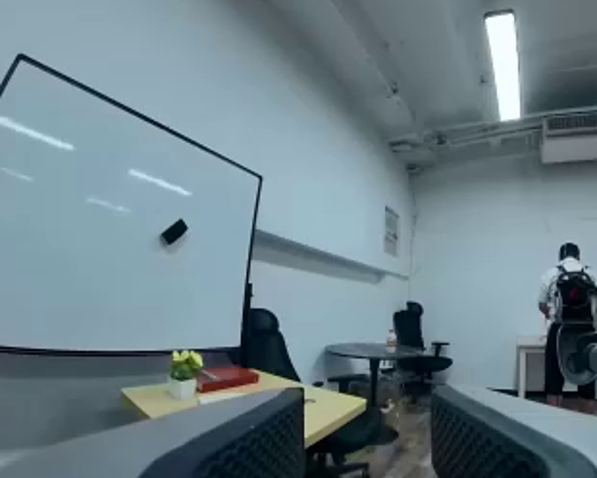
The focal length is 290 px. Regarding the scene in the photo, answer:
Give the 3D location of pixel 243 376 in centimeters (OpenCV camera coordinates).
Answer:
(-23.1, 53.1, 110.2)

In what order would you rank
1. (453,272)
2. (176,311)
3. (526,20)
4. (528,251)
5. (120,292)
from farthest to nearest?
(453,272), (528,251), (526,20), (176,311), (120,292)

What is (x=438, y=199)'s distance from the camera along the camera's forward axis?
3.620m

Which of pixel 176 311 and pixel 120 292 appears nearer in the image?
pixel 120 292

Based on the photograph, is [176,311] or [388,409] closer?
[176,311]

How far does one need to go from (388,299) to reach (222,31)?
301.6 cm

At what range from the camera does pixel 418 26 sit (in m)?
1.982

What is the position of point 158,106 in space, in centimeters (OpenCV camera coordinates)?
(-69.5, -62.3, 135.0)

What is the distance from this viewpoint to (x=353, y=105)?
9.095 ft

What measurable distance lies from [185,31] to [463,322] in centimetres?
377.9

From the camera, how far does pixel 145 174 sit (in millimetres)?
1145

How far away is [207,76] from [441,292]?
3.328 m

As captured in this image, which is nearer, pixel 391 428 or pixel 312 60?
pixel 391 428

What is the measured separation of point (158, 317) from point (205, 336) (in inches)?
9.21

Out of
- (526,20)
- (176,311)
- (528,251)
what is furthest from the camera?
(528,251)

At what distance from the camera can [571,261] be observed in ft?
5.437

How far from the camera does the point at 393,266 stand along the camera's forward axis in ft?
10.514

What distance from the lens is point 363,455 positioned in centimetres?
170.5

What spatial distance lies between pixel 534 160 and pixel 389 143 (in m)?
1.928

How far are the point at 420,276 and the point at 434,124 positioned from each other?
6.502 ft

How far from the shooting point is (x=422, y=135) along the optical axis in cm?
304.6

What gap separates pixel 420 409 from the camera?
8.304 feet

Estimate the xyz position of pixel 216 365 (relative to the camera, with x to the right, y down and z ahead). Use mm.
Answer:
(-463, 673, 1543)
